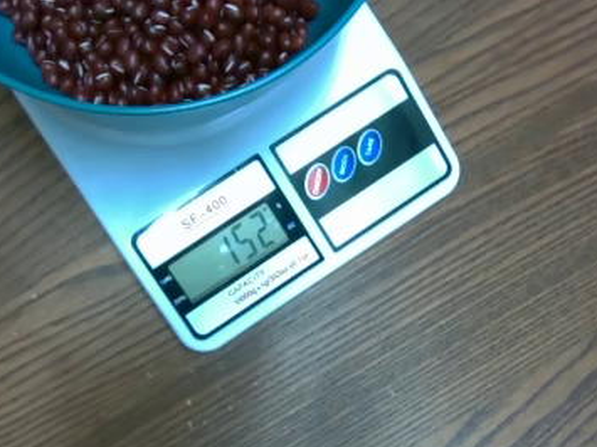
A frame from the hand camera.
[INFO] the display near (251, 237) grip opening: 20mm
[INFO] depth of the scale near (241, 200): 243mm
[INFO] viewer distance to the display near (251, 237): 247mm
